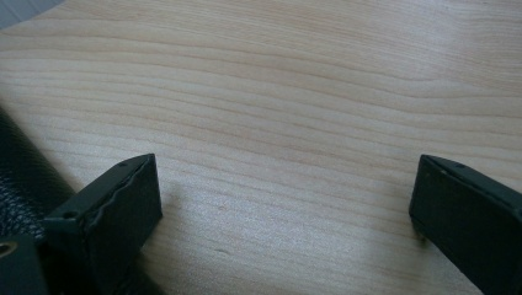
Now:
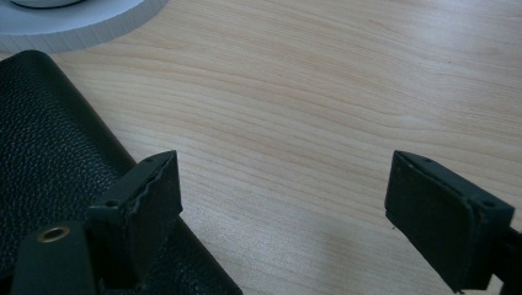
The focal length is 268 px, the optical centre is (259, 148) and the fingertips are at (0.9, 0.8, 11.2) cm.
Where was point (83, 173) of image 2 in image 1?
out of view
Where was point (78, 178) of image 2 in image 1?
out of view
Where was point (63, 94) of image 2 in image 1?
out of view
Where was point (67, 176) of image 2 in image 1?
out of view
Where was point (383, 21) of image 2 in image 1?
out of view
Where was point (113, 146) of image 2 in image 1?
[35, 166]
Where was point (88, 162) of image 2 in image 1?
out of view
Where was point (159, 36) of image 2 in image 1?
[101, 4]
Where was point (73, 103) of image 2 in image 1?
out of view
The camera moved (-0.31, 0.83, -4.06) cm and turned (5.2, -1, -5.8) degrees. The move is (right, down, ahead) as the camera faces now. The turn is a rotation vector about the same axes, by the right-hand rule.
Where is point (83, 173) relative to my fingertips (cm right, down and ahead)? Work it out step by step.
Match in image 1: out of view, so can't triangulate
Depth by eye ≈ 11.9 cm
Right of the camera = (x − centre x) × depth ÷ focal length = (83 − 259) × 11.9 ÷ 268 = -7.8 cm
Down from the camera = (y − centre y) × depth ÷ focal length = (173 − 148) × 11.9 ÷ 268 = 1.1 cm
From the fingertips = (right, down, depth) − fingertips = (-7.8, 1.1, 11.9) − (0.9, 0.8, 11.2) = (-8.7, 0.3, 0.7) cm
Between the fingers? no
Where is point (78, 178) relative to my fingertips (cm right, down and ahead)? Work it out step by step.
Match in image 1: out of view, so can't triangulate
Depth by eye ≈ 11.8 cm
Right of the camera ≈ -8.1 cm
Down from the camera ≈ 1.4 cm
From the fingertips = (right, down, depth) − fingertips = (-8.1, 1.4, 11.8) − (0.9, 0.8, 11.2) = (-9.0, 0.6, 0.6) cm
Between the fingers? no
